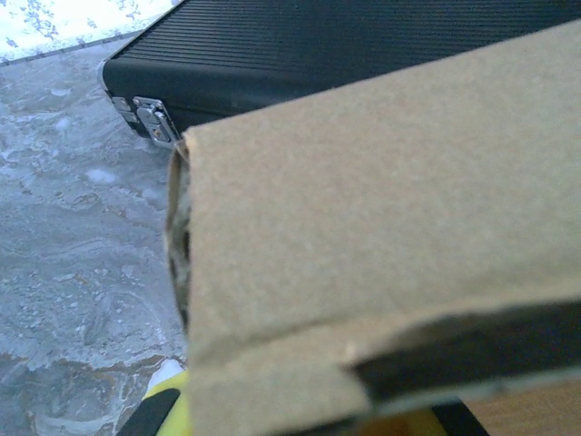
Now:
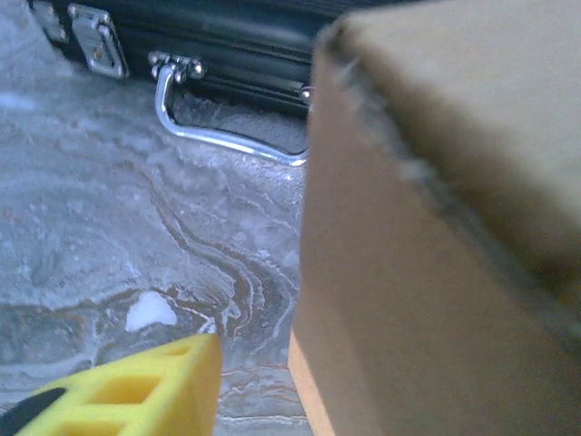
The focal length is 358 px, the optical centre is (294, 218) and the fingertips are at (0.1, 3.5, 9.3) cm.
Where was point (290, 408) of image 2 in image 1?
out of view
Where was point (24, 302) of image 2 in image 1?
[75, 358]
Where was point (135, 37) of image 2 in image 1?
[184, 116]
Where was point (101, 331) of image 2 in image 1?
[126, 396]
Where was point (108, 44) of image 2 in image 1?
[164, 125]
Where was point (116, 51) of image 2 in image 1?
[171, 129]
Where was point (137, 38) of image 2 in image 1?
[186, 117]
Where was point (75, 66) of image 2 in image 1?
[148, 141]
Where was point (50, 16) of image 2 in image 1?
[124, 106]
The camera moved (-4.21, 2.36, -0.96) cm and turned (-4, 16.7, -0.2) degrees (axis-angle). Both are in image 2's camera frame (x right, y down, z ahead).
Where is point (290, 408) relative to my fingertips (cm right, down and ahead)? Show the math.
In image 1: out of view, so can't triangulate
Estimated depth: about 13.9 cm
Right of the camera = (x - centre x) * depth / focal length = (290 - 294) * 13.9 / 358 = -0.2 cm
Down from the camera = (y - centre y) * depth / focal length = (408 - 218) * 13.9 / 358 = 7.4 cm
From the fingertips = (right, down, depth) - fingertips = (-0.2, 7.4, 13.9) - (0.1, 3.5, 9.3) = (-0.3, 3.9, 4.6) cm
Would the fingertips close on that exact spot? no
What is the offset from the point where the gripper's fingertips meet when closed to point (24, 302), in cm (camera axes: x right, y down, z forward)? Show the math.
In image 1: (75, 358)
Lens distortion: small
With the camera's turn undone = (75, 358) rotated by (4, -16.7, 0.2) degrees = (-96, 362)
Shift in x = -96 - 24 = -120 px
Pixels from centre = -96 - 294 = -390 px
Depth = (focal length * move right - pixels from centre * move ahead) / shift = (358 * (-4.21) - (-390) * (-0.96)) / (-120) = (-1507.18 - 374.4) / (-120) = -1881.58 / (-120) = 15.7 cm
Right of the camera: about -12.1 cm
Down from the camera: about 3.7 cm
From the fingertips = (right, down, depth) - fingertips = (-12.1, 3.7, 15.7) - (0.1, 3.5, 9.3) = (-12.2, 0.2, 6.4) cm
Would the fingertips close on that exact spot? no
